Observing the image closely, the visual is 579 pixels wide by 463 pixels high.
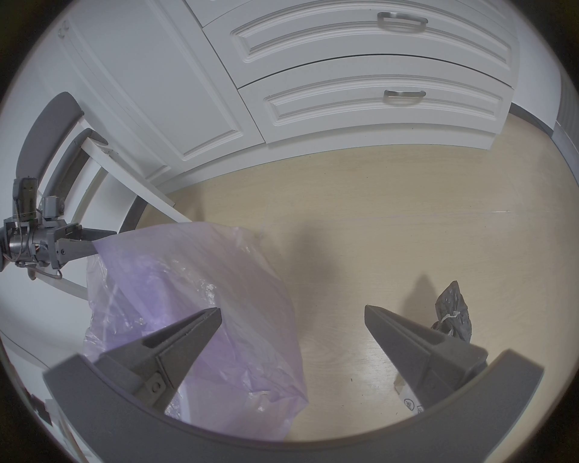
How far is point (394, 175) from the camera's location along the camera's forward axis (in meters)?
0.35

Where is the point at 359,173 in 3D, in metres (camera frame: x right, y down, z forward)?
(0.190, -0.158, 0.384)

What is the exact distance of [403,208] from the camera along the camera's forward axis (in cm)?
30.3

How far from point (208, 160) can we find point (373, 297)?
2.145ft

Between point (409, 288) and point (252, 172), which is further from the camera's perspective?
point (252, 172)

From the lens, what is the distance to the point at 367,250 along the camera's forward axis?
11.52 inches

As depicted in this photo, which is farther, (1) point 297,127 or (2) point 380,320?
(1) point 297,127

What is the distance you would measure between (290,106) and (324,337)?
51.8 centimetres

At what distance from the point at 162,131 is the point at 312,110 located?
0.50m

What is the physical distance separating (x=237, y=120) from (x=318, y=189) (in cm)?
30.7

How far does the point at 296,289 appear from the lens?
11.98 inches

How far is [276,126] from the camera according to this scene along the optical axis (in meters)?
0.39

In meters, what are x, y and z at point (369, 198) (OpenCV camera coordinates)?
(0.189, -0.078, 0.342)

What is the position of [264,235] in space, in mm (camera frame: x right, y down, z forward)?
(-62, 10, 392)

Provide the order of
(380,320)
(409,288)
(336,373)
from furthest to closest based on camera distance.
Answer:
(409,288) > (336,373) > (380,320)

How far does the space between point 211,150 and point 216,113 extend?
147 millimetres

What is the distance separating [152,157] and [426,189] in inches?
37.73

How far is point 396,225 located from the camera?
0.29 meters

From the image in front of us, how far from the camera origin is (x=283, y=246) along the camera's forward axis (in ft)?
1.18

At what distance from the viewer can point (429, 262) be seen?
237 mm

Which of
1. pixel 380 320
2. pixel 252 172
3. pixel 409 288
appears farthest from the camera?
pixel 252 172

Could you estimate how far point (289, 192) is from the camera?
0.43m

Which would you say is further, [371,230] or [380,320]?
[371,230]
